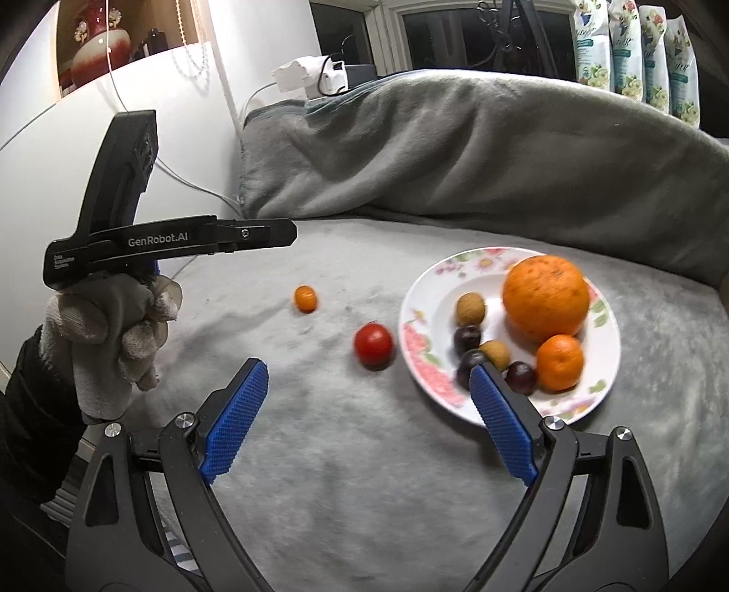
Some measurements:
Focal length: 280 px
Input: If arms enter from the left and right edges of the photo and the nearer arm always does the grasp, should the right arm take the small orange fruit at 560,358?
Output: yes
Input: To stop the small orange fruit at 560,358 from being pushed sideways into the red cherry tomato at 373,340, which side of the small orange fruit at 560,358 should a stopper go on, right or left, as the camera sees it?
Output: left
